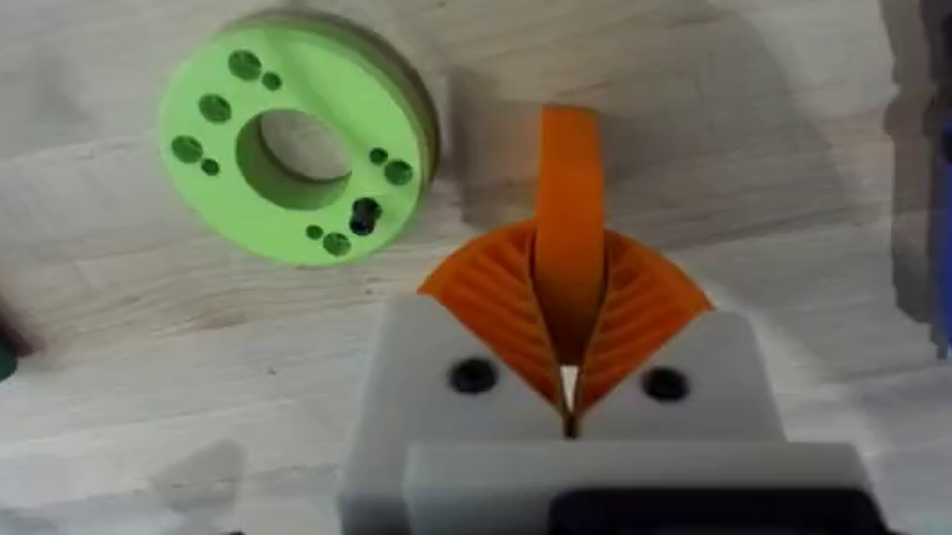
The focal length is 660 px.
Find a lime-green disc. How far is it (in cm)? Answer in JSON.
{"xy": [300, 65], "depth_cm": 20.3}
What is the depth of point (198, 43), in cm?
21.9
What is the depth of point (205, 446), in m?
0.318
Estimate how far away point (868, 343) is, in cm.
29.6
